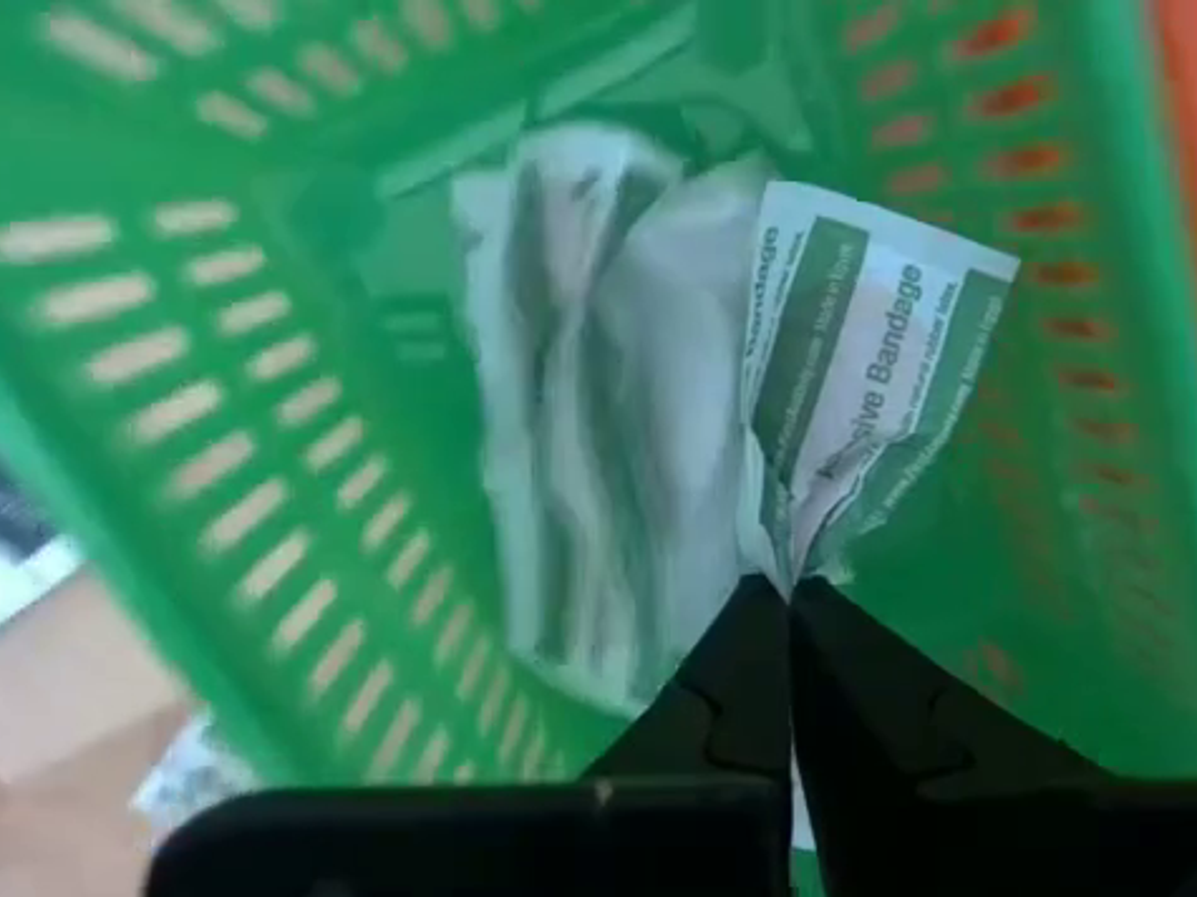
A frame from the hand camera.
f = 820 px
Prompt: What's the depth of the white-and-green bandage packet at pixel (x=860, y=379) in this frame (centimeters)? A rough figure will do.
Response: 11 cm.

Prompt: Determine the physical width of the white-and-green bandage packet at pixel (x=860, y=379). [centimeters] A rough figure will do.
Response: roughly 3 cm

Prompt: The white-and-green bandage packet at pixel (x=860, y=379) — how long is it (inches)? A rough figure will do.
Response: That's around 2 in.

